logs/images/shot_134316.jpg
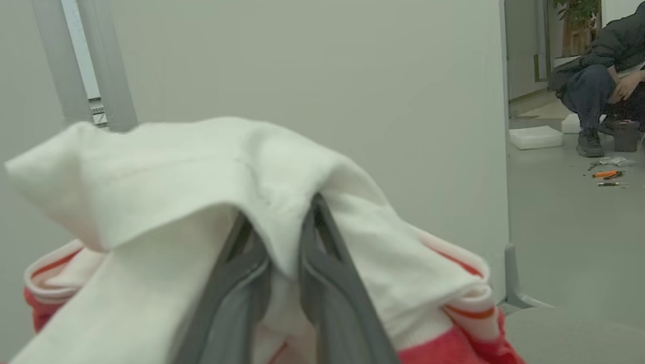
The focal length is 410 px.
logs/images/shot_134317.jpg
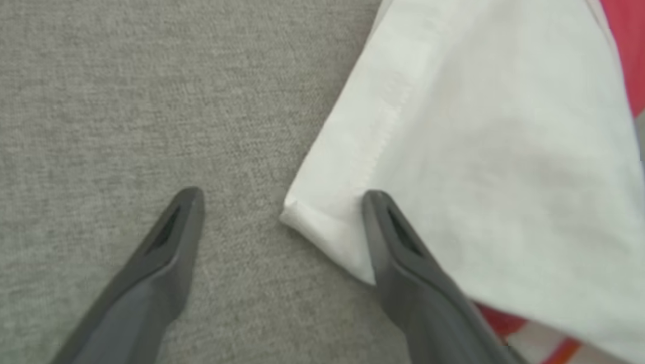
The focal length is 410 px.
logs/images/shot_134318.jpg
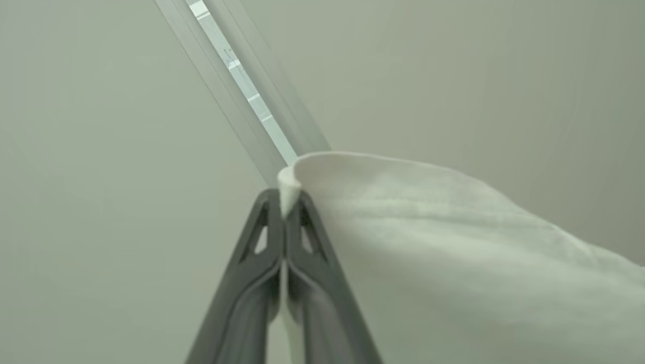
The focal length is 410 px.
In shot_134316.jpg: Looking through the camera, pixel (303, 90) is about six hundred eighty-eight millimetres away.
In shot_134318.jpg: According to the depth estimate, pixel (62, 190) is three hundred ninety-nine millimetres from the camera.
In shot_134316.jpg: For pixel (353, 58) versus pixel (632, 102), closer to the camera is pixel (353, 58).
